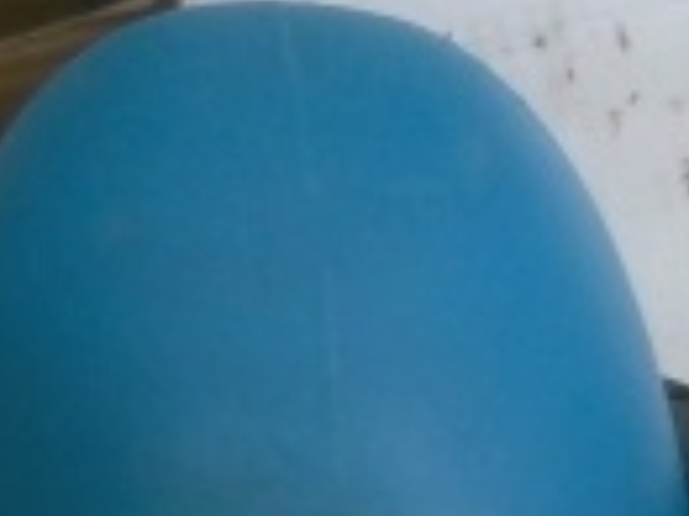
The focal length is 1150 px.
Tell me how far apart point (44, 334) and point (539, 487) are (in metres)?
0.04

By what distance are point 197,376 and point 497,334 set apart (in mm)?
22

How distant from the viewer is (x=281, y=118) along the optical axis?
8.8 centimetres

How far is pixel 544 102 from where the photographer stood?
46.5cm

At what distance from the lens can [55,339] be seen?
78 millimetres

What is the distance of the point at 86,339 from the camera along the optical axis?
77 mm

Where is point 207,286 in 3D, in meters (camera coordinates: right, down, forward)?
(-0.010, 0.002, 0.079)

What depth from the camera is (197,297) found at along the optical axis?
0.258 feet

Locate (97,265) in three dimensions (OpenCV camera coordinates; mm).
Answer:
(-18, 1, 80)

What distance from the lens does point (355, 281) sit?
0.266 feet

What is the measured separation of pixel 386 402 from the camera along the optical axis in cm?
7.7

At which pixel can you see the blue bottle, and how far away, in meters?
(291,360), 0.077 meters

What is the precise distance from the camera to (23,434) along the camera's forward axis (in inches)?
2.98

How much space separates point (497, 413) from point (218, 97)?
0.103 ft
